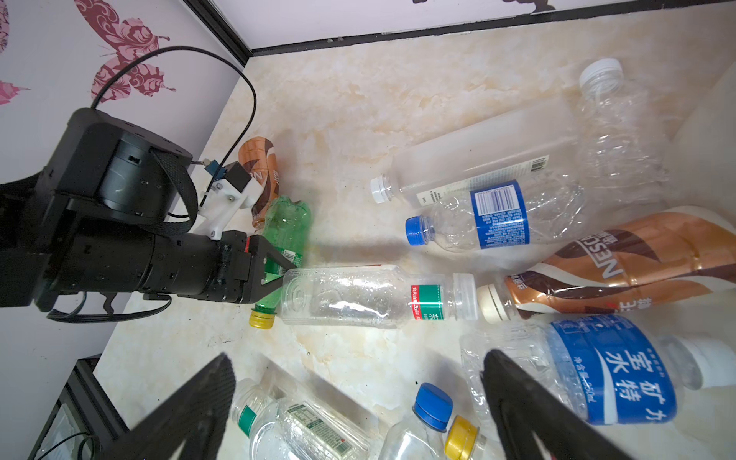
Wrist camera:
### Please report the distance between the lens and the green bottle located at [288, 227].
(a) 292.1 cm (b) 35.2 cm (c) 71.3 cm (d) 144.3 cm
(b)

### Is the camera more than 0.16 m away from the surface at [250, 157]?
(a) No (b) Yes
(b)

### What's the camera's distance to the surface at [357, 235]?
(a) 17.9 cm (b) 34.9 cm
(b)

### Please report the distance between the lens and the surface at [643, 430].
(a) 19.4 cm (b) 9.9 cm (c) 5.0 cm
(a)

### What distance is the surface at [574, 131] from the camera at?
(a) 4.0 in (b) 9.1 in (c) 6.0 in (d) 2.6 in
(b)

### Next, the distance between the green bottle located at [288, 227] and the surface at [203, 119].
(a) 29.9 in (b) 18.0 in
(b)

